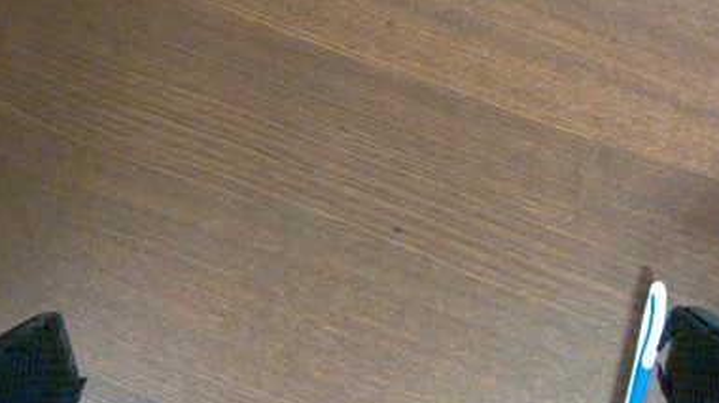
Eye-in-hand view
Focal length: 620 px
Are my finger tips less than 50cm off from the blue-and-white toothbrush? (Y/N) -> Y
